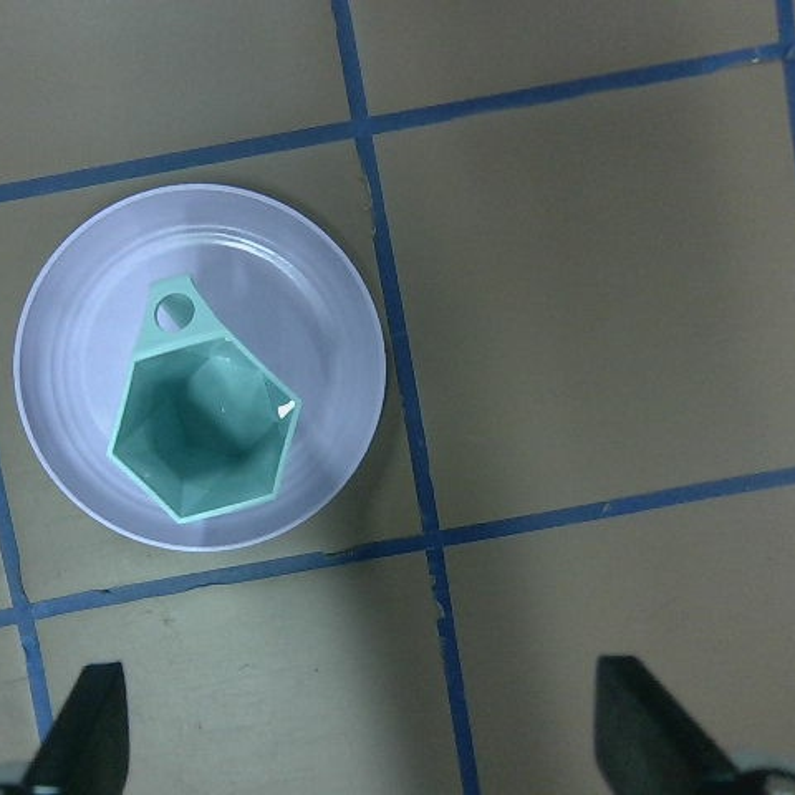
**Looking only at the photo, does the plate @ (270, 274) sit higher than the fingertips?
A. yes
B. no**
A.

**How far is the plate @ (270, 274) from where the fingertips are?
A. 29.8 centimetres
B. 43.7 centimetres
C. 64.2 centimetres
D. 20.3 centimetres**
A.

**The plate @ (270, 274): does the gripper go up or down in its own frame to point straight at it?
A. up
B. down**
A.

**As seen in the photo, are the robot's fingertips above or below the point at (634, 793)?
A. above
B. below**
A.

